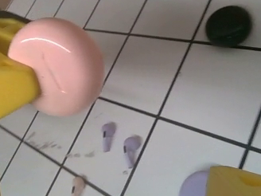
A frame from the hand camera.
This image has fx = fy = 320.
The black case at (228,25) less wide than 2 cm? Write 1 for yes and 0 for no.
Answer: 0
